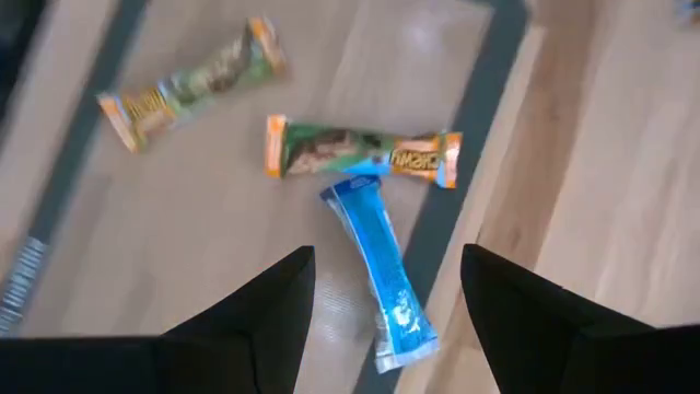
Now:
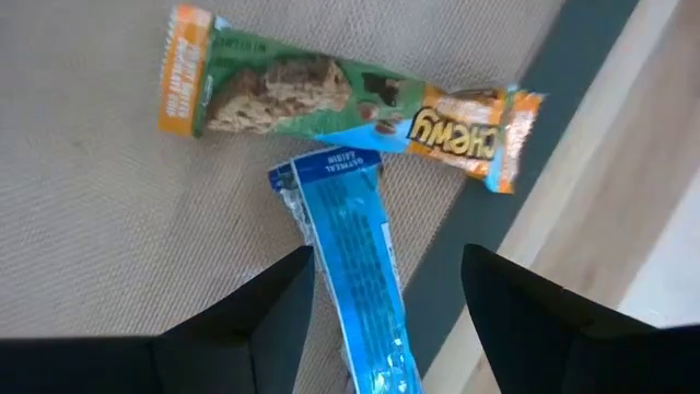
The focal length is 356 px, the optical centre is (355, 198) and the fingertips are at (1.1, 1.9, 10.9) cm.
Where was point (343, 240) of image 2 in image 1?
[364, 222]
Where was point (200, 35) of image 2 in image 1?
[281, 127]
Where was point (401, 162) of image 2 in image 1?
[391, 178]
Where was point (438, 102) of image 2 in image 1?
[402, 143]
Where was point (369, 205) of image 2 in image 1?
[375, 202]
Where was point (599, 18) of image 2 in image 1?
[488, 90]
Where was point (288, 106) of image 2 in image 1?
[327, 156]
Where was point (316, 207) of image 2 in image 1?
[346, 202]
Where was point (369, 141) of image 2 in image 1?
[371, 169]
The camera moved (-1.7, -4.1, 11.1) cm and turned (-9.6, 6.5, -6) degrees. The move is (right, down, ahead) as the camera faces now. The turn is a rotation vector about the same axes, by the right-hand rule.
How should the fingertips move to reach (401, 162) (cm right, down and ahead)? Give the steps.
Same point in image 1: (391, 178)
Lens distortion: small
With the camera's turn undone = (391, 178) rotated by (9.6, -6.5, 6) degrees = (356, 119)
Parallax in x = 356 - 401 = -45 px
Pixels from centre = 356 - 355 = 1 px
Depth = (focal length * move right - pixels from centre * move ahead) / parallax = (356 * (-1.7) - 1 * 11.1) / (-45) = (-605.2 - 11.1) / (-45) = -616.3 / (-45) = 13.7 cm
Right of the camera = (x - centre x) * depth / focal length = (401 - 355) * 13.7 / 356 = 1.8 cm
Down from the camera = (y - centre y) * depth / focal length = (162 - 198) * 13.7 / 356 = -1.4 cm
From the fingertips = (right, down, depth) - fingertips = (1.8, -1.4, 13.7) - (1.1, 1.9, 10.9) = (0.7, -3.3, 2.8) cm
Between the fingers? no
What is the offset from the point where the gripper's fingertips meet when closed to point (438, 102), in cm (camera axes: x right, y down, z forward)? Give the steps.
Same point in image 1: (402, 143)
Lens distortion: small
With the camera's turn undone = (402, 143) rotated by (9.6, -6.5, 6) degrees = (371, 84)
Parallax in x = 371 - 438 = -67 px
Pixels from centre = 371 - 355 = 16 px
Depth = (focal length * move right - pixels from centre * move ahead) / parallax = (356 * (-1.7) - 16 * 11.1) / (-67) = (-605.2 - 177.6) / (-67) = -782.8 / (-67) = 11.7 cm
Right of the camera = (x - centre x) * depth / focal length = (438 - 355) * 11.7 / 356 = 2.7 cm
Down from the camera = (y - centre y) * depth / focal length = (102 - 198) * 11.7 / 356 = -3.2 cm
From the fingertips = (right, down, depth) - fingertips = (2.7, -3.2, 11.7) - (1.1, 1.9, 10.9) = (1.6, -5.1, 0.8) cm
Between the fingers? no
